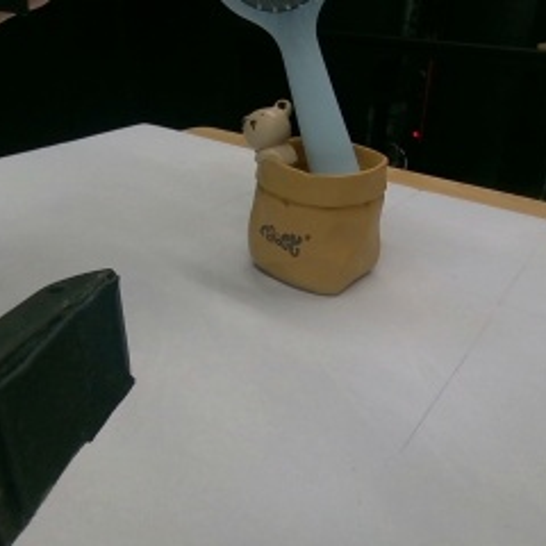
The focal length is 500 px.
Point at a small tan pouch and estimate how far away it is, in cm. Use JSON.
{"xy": [315, 212], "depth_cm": 27.2}
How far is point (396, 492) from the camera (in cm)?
18.3
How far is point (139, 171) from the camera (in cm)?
48.7
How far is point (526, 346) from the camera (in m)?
0.261
